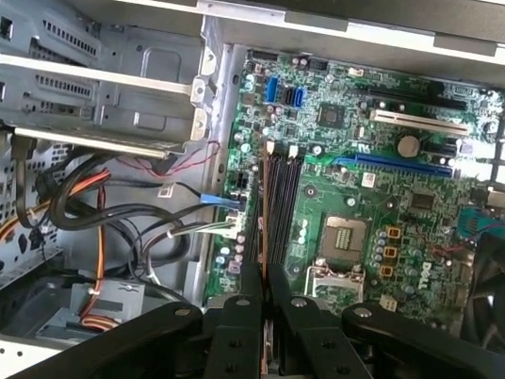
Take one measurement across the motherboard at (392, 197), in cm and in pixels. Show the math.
Actual span ~ 23.7 cm
Endpoints: (227, 171), (487, 213)
Span in pixels = sqrt((487 - 227)**2 + (213 - 171)**2) = 263 px
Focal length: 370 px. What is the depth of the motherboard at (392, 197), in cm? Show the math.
Depth = focal length * actual span / span in pixels = 370 * 23.7 / 263 = 33.3 cm
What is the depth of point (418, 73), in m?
0.341
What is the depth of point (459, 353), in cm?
8.8
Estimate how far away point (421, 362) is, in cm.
9.2
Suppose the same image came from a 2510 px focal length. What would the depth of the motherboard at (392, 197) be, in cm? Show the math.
Depth = focal length * actual span / span in pixels = 2510 * 23.7 / 263 = 226.2 cm
